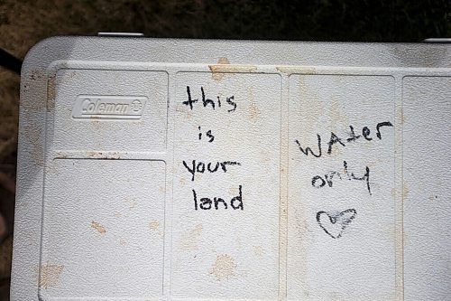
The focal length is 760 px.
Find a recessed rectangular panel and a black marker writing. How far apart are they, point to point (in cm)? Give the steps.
Recessed rectangular panel: at (226, 186), depth ≈ 94.7 cm
Black marker writing: at (342, 140), depth ≈ 95.2 cm
Difference in the image plane ≈ 15.5 cm
Depth difference = 95.2 - 94.7 = 0.5 cm
Distance = √(difference in the image plane² + depth difference²) = √(15.5² + 0.5²) = 15.5 cm
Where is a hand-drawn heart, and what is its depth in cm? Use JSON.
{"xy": [335, 221], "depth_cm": 94.2}
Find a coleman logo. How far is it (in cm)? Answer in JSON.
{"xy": [109, 107], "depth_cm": 95.7}
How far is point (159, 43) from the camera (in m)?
0.964
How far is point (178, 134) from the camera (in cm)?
95.2
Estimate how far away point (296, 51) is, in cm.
96.1
